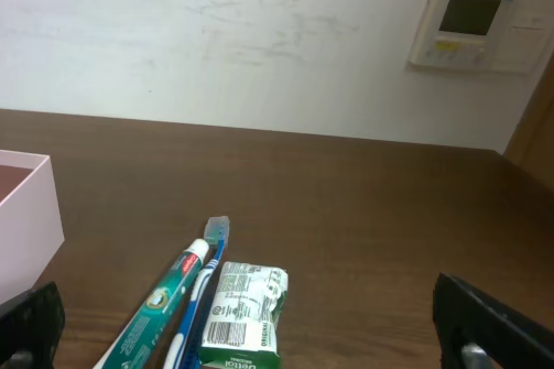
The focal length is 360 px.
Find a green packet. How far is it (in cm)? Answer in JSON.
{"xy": [238, 346], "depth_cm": 23.2}
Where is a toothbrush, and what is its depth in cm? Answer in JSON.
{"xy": [216, 235], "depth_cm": 35.4}
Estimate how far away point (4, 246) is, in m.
0.246
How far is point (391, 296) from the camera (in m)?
0.330
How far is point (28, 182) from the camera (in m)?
0.273
